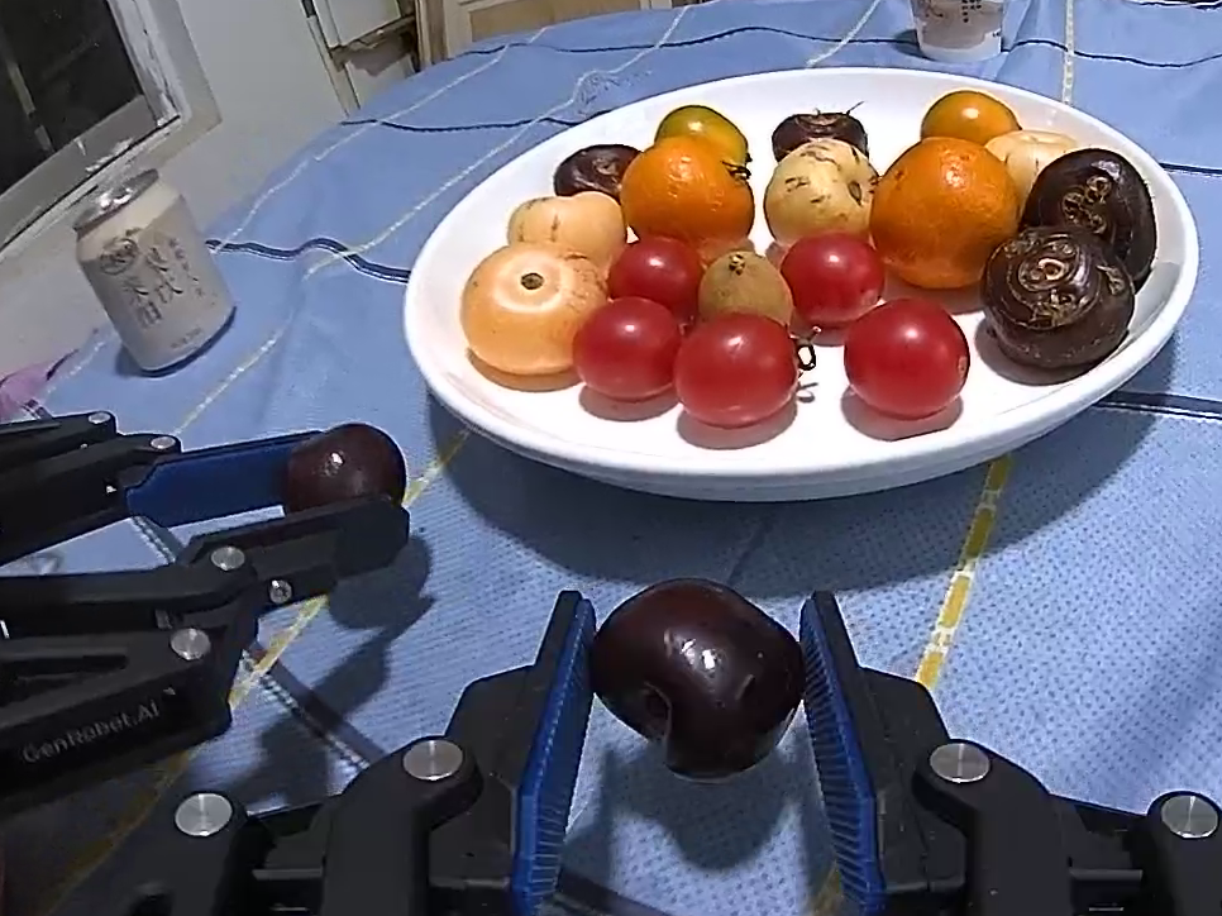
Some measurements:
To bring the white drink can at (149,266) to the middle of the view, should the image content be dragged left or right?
right
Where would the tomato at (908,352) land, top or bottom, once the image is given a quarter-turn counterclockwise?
top
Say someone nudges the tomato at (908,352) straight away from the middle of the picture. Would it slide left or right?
right
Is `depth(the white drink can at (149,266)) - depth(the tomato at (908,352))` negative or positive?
positive
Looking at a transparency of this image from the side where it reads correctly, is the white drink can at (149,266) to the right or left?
left
